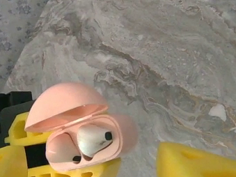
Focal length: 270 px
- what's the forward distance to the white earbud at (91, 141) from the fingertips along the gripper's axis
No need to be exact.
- around 23 millimetres
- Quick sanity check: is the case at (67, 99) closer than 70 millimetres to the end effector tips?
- yes
